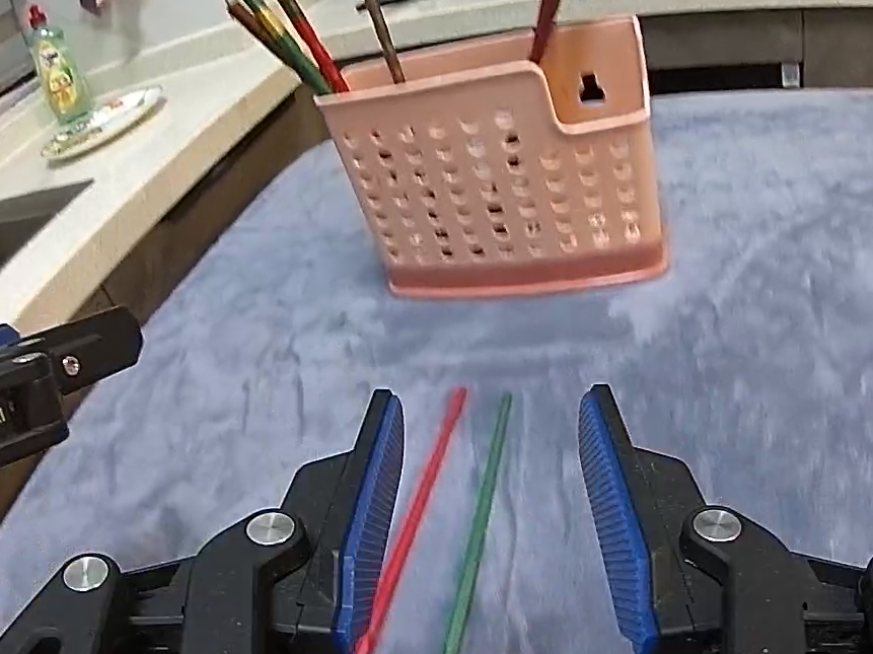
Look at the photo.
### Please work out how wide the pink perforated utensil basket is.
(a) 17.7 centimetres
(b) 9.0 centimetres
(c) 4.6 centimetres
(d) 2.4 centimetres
(a) 17.7 centimetres

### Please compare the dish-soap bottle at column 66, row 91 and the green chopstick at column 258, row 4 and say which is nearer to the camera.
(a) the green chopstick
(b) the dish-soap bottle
(a) the green chopstick

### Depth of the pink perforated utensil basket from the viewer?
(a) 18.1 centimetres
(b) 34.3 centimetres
(b) 34.3 centimetres

